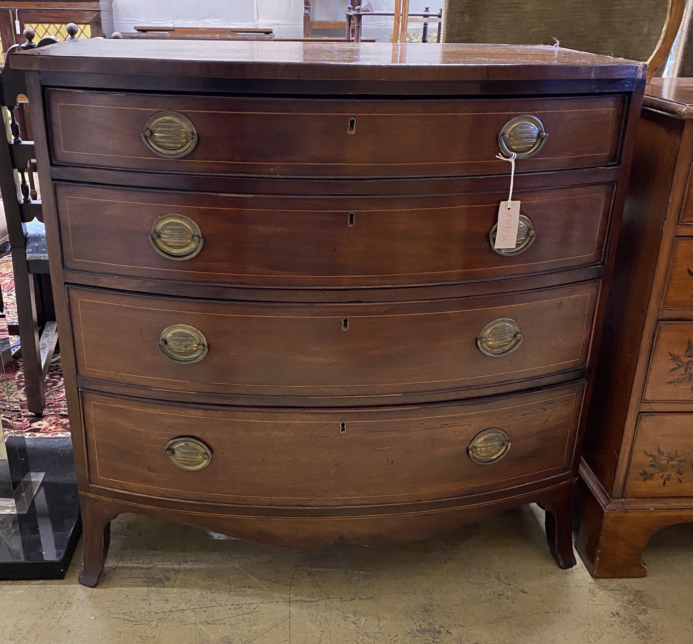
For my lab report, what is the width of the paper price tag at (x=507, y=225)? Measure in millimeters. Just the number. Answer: 29
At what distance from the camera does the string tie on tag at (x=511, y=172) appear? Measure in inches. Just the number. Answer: 62.1
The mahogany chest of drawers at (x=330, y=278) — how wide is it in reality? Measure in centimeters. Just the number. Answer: 85.8
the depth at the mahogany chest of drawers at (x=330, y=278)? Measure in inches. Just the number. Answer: 63.3
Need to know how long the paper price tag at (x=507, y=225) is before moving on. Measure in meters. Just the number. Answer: 0.073
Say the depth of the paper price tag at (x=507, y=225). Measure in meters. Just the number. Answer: 1.612
